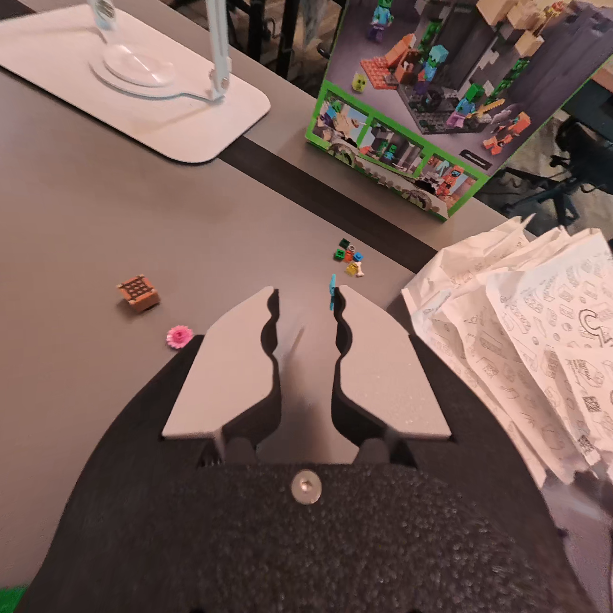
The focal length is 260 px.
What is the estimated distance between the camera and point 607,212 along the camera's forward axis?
2215mm

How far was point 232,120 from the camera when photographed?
271 mm

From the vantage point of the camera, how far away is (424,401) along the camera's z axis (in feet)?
0.230

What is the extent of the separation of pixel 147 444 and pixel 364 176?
0.321m

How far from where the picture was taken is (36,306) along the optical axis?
152mm

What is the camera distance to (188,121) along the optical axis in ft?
0.822

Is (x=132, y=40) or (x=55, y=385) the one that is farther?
(x=132, y=40)

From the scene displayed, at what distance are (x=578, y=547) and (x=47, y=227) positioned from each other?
43.1 centimetres

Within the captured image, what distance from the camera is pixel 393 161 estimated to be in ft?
0.901

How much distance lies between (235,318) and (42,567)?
0.237ft

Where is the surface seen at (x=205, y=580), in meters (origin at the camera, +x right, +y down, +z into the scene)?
(-0.015, 0.042, 0.039)

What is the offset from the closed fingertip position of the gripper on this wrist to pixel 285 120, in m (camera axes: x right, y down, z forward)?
(-0.025, -0.210, 0.160)

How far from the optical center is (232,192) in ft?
0.763

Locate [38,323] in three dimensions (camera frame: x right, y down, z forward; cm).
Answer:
(-15.5, 1.0, 14.8)

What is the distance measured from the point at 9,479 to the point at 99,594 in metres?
0.140

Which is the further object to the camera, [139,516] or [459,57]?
[459,57]

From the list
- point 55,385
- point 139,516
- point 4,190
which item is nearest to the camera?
point 139,516

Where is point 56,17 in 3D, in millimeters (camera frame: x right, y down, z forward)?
(-254, -293, 261)

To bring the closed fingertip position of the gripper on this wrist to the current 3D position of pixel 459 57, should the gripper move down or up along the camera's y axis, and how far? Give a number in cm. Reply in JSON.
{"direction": "up", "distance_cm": 19.0}

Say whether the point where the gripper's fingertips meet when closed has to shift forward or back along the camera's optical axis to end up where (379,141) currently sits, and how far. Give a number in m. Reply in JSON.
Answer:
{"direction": "forward", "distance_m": 0.124}

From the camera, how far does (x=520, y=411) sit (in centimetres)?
20.3

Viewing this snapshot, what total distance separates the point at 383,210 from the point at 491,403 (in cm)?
20.9

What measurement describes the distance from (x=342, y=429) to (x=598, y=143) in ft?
6.772

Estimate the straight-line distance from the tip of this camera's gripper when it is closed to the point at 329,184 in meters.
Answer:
0.182

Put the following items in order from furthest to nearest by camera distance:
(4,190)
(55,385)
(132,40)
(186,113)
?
(132,40)
(186,113)
(4,190)
(55,385)

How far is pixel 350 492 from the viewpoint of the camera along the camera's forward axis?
1.92 inches

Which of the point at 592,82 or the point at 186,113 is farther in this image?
the point at 592,82
